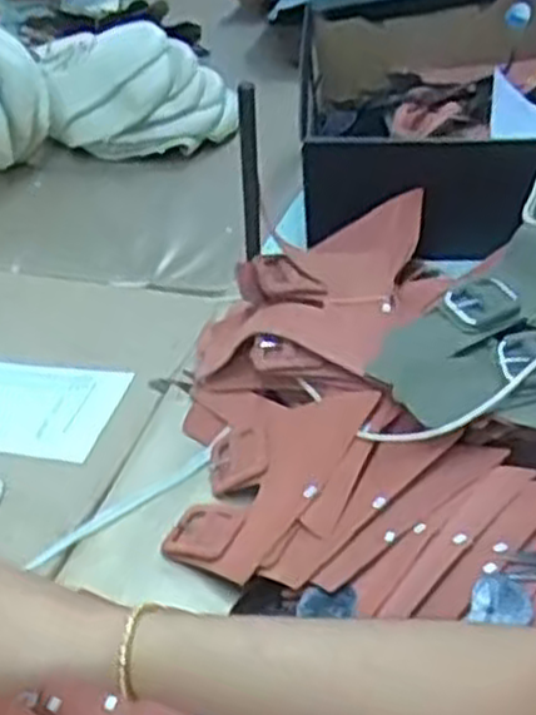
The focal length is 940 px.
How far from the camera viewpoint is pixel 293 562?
58.2 cm

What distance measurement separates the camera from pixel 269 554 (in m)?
0.593

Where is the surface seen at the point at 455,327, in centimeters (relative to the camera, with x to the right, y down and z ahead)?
(13.0, -2.0, 66.7)

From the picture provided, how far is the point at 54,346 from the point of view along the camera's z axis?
83.6 cm

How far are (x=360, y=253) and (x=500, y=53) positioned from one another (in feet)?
1.187

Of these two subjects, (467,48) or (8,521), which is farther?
(467,48)

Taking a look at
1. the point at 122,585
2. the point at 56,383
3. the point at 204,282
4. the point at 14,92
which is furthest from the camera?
the point at 14,92

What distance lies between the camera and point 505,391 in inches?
24.41

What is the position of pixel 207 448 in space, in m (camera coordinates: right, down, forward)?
(-0.045, 0.068, 0.695)

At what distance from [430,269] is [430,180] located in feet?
0.247

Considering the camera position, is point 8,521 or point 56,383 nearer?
point 8,521

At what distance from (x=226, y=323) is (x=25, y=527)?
22.3 cm

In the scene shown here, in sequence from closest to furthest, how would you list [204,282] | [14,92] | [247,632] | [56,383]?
[247,632] → [56,383] → [204,282] → [14,92]

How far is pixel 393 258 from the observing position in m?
0.765

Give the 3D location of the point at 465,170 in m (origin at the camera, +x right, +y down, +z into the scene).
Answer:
(0.159, -0.148, 0.792)

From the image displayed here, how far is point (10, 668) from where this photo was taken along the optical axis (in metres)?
0.409

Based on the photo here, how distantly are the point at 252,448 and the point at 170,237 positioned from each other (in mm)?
428

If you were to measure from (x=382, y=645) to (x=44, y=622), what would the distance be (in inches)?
6.02

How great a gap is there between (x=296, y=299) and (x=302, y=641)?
14.04 inches

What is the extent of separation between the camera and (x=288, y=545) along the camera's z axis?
592 mm

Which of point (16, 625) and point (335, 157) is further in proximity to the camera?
point (335, 157)

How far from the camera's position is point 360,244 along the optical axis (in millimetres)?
771

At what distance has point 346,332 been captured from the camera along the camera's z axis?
0.676 meters
